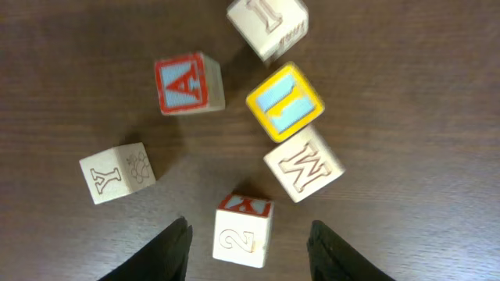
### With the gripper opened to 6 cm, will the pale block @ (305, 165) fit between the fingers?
yes

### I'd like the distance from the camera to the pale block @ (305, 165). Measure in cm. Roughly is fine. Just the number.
13

